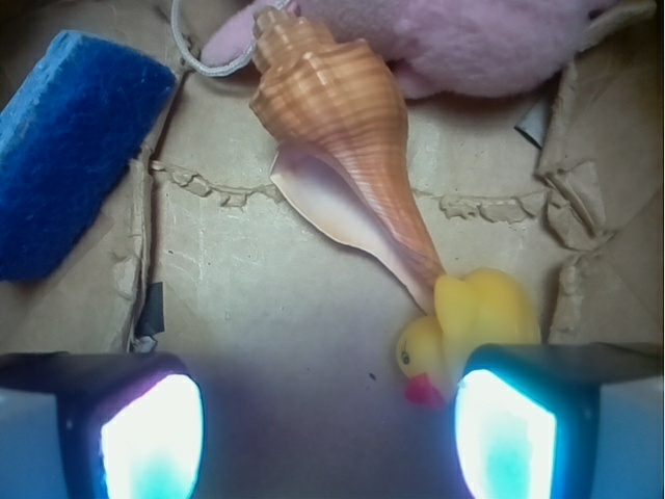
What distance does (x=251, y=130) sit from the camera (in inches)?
3.74

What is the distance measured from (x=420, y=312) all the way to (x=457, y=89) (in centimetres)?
5.5

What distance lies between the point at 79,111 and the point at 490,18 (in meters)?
0.090

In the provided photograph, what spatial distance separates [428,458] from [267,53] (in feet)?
0.338

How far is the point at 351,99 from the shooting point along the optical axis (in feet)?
0.217

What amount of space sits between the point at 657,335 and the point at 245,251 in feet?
0.368

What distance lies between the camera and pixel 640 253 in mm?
82

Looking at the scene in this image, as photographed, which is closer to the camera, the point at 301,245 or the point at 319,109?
the point at 319,109

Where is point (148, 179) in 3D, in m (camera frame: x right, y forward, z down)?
(-0.046, 0.093, -0.021)

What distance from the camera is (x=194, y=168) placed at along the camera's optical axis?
9.6 cm

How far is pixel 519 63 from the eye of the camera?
0.068 m

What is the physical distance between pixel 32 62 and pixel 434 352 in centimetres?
15.2

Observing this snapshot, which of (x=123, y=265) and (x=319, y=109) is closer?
(x=319, y=109)

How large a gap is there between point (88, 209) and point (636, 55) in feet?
0.519

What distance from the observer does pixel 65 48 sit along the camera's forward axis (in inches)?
2.83

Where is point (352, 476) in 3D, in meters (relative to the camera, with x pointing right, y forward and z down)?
(0.010, 0.087, 0.058)

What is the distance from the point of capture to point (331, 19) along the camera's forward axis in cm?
7.1

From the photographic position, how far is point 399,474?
8.6 centimetres

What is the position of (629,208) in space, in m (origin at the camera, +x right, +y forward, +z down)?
(0.082, 0.083, -0.012)

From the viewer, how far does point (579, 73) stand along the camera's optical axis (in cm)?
7.9
